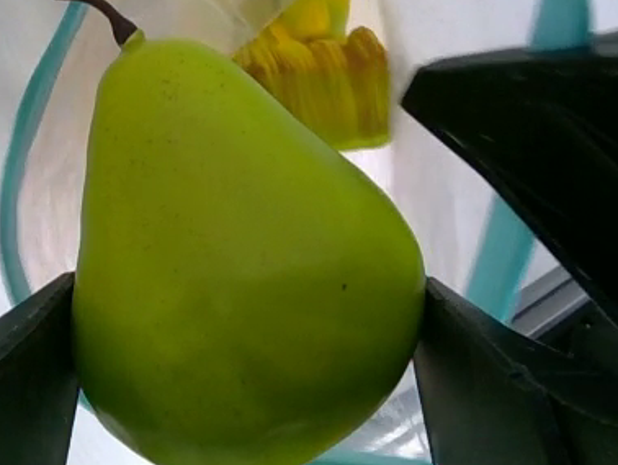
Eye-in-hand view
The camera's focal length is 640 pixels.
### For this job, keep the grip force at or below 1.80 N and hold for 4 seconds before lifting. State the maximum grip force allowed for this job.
1.80 N

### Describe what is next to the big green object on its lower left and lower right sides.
Dark gripper fingers are next to it on both sides.

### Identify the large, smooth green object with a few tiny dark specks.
It is a green pear.

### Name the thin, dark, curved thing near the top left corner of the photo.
A fruit stem

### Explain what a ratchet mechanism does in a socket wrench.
It lets the handle swing back freely while turning the fastener in only one direction.

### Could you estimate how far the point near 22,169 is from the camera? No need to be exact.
I'd say 32 centimeters.

